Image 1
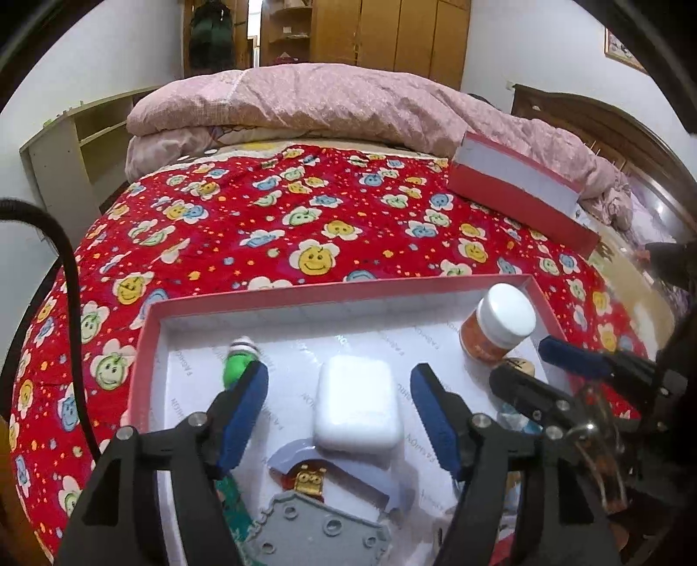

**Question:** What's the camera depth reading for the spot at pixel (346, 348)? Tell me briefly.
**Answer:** 16.4 cm, roughly.

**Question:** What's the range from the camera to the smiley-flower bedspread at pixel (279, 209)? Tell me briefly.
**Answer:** 26.8 cm, roughly.

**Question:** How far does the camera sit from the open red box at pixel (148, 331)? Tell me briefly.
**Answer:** Roughly 12.6 cm from the viewpoint.

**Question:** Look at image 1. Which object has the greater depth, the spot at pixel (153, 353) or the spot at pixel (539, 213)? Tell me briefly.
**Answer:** I'd go with the spot at pixel (539, 213).

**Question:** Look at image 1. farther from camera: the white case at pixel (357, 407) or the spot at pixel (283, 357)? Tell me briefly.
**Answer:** The spot at pixel (283, 357), I'd say.

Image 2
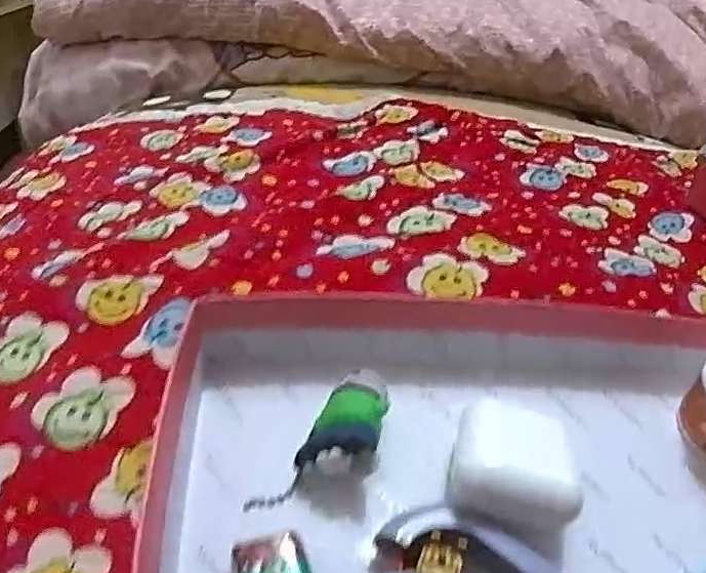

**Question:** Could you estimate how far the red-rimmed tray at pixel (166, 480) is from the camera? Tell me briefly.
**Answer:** Somewhere near 18.5 cm.

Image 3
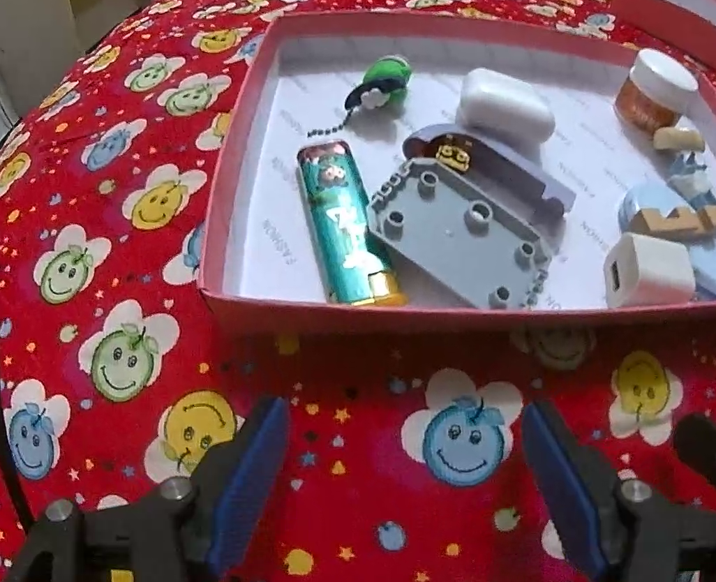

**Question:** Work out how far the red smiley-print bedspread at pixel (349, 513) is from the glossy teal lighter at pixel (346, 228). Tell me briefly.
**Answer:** roughly 9.6 cm

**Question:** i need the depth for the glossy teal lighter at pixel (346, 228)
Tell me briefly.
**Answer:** Maybe 15.1 cm.

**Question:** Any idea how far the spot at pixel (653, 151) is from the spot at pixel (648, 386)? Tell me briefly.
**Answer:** Estimated: 14.4 cm.

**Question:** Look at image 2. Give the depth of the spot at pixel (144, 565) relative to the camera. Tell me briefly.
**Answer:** 15.4 cm.

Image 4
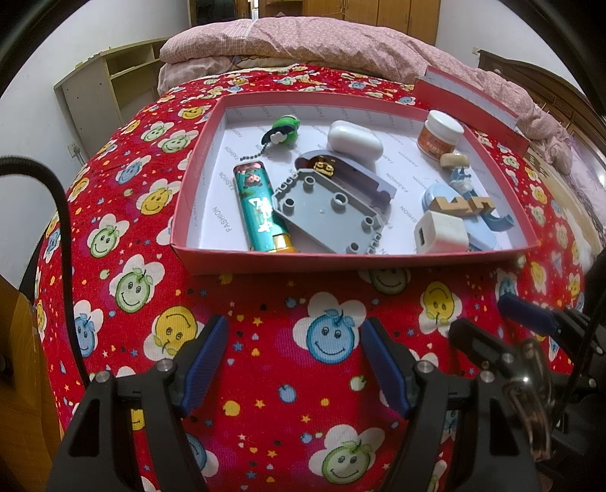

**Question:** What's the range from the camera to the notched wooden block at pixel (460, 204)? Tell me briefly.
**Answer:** That's 13.3 cm.

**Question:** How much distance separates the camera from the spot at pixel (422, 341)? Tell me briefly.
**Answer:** Around 11.5 cm.

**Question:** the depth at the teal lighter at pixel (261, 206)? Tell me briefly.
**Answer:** Looks like 13.7 cm.

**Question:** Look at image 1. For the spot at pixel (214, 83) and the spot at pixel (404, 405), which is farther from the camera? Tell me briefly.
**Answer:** The spot at pixel (214, 83) lies farther out.

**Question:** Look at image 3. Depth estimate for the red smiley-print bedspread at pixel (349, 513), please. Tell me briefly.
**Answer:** Roughly 12.0 cm.

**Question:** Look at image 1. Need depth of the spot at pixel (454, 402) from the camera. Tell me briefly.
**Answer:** The camera is 8.4 cm from the spot at pixel (454, 402).

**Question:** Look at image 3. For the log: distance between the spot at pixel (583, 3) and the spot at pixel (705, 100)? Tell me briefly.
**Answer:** Best guess: 28.2 cm.

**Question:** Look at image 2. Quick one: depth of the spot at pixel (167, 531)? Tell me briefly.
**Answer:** 17.8 cm.

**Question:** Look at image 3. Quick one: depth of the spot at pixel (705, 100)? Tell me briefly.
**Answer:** Estimated at 19.6 cm.

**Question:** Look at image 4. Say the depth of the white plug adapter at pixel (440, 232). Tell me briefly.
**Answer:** The white plug adapter at pixel (440, 232) sits about 11.9 cm away.

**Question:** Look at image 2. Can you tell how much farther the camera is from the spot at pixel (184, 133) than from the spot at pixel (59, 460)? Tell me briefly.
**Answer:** The spot at pixel (184, 133) is 31.1 cm farther back.

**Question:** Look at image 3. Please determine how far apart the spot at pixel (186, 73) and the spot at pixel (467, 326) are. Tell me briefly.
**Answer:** About 22.5 cm, straight-line.

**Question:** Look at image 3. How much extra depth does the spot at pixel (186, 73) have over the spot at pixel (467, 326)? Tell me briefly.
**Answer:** About 9.9 cm further away.

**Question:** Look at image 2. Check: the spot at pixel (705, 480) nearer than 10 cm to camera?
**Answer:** no

